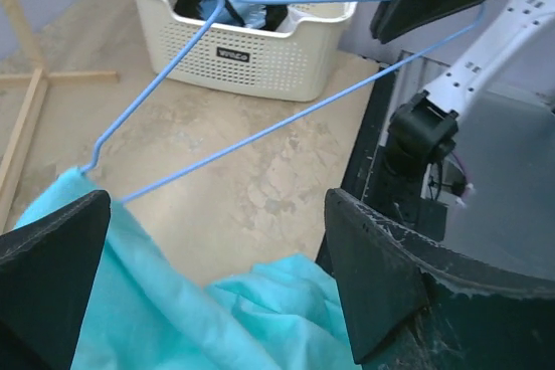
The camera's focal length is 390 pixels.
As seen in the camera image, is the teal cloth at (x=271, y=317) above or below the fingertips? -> below
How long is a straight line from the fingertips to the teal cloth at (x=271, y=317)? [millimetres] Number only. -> 329
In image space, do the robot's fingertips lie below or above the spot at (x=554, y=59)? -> below
